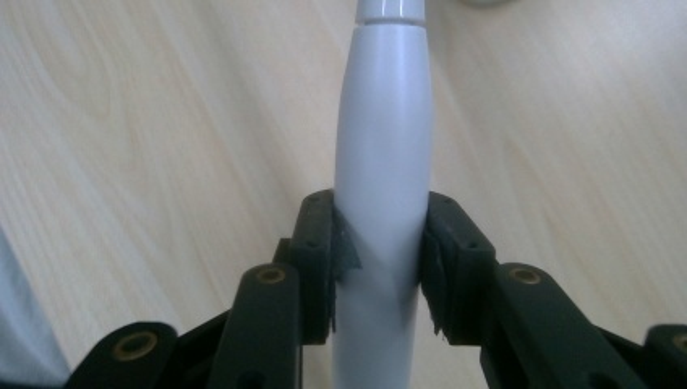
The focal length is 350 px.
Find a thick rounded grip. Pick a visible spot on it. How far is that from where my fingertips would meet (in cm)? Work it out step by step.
Where the fingertips would meet: pixel (370, 214), depth ~ 11.2 cm
Thick rounded grip: pixel (383, 162), depth ~ 8.1 cm
Ahead = object depth - fingertip depth = 8.1 - 11.2 = -3.1 cm
Right of the fingertips ~ 0.0 cm
Down from the fingertips ~ -1.4 cm
Distance = sqrt(ahead**2 + right**2 + down**2) = sqrt((-3.1)**2 + 0.0**2 + (-1.4)**2) = 3.4 cm
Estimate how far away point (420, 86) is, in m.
0.081
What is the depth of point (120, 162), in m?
0.181
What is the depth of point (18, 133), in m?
0.176
